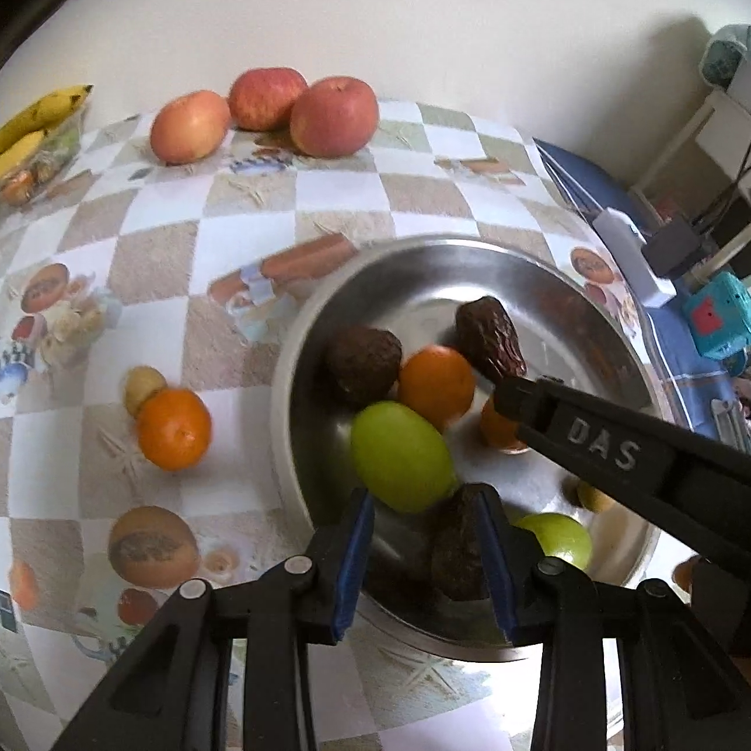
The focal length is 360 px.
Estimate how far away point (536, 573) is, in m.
0.075
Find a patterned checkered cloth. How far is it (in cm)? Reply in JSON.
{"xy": [140, 267], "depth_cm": 16.3}
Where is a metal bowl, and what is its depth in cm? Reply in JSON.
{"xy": [407, 288], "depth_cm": 20.1}
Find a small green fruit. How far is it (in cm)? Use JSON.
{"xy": [403, 462], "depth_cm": 14.3}
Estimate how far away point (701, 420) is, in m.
0.275
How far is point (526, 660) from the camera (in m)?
0.154
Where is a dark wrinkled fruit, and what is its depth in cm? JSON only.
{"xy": [364, 357], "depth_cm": 16.0}
